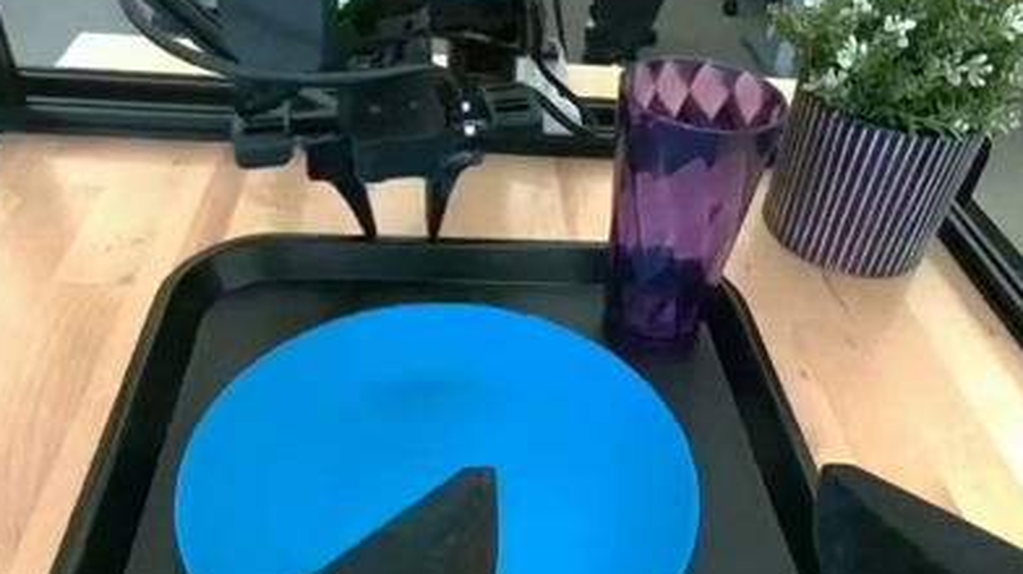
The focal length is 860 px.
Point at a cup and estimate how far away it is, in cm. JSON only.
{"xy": [692, 194], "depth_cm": 43.8}
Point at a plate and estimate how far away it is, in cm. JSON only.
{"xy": [418, 416], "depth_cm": 44.2}
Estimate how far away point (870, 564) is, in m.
0.090
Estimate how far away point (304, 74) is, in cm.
38.4
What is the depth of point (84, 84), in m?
0.646
